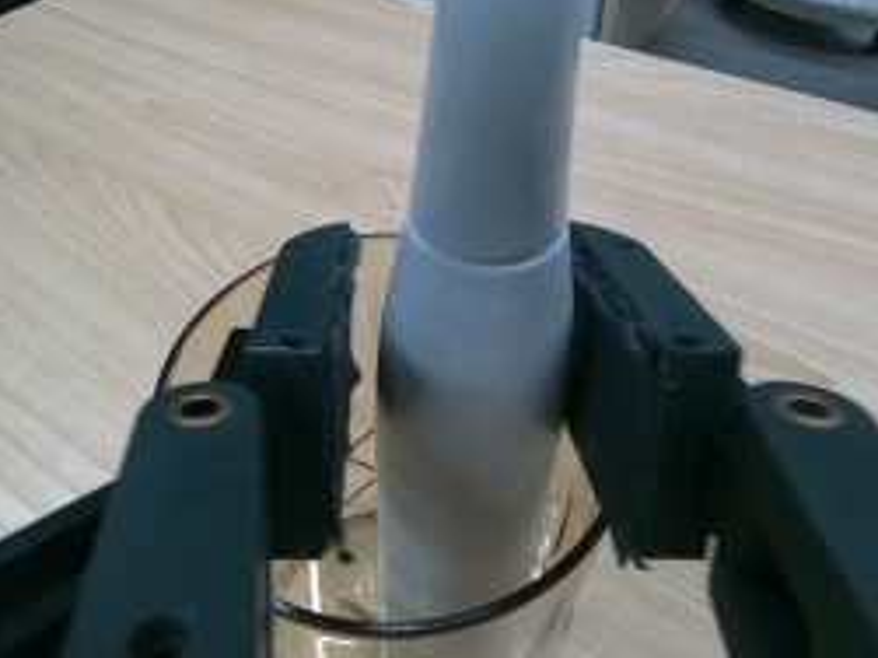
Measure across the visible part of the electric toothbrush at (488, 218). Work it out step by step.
Physical size ≈ 1.8 cm
Edges: (408, 212), (568, 224)
Apparent size = sqrt((568 - 408)^2 + (224 - 212)^2) = 160 px
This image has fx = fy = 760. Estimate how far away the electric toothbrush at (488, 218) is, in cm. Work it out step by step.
Distance from the camera = focal length * physical size / apparent size = 760 * 1.8 / 160 = 8.6 cm
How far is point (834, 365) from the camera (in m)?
0.252
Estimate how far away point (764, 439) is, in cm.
6.5
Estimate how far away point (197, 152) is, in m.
0.356
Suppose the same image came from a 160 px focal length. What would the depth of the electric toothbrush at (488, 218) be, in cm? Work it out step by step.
Distance from the camera = focal length * physical size / apparent size = 160 * 1.8 / 160 = 1.8 cm
